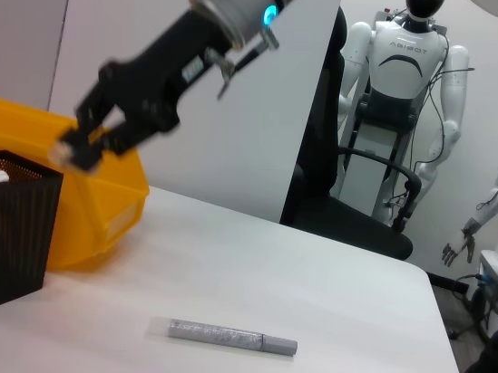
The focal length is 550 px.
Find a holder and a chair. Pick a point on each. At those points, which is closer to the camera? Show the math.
Holder: pixel (16, 218), depth ≈ 44.3 cm
Chair: pixel (353, 209), depth ≈ 218.1 cm
Comparison: 44.3 < 218.1
Answer: holder
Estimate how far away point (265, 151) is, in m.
0.885
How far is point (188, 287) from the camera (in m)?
0.571
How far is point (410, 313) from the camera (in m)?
0.650
